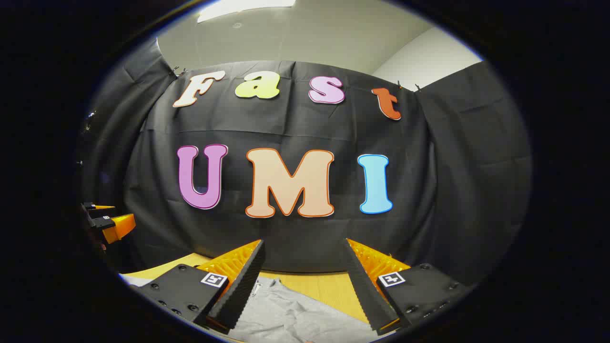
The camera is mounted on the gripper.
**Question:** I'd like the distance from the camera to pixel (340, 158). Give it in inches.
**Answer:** Roughly 27.0 inches.

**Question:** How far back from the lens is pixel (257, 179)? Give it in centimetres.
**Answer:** It's 61.0 centimetres away.

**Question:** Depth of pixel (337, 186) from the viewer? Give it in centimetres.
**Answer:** Around 66.0 centimetres.

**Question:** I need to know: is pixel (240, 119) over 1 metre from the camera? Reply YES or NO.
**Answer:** NO

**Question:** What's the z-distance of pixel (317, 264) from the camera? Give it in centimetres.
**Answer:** Close to 59.3 centimetres.

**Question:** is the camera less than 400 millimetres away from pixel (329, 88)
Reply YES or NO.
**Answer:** NO

